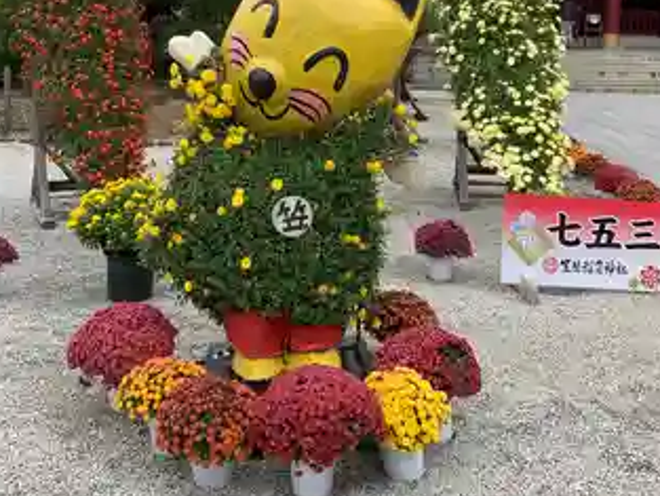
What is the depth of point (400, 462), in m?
3.441
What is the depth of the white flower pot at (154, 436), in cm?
356.2
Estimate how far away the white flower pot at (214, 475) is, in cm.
334.6
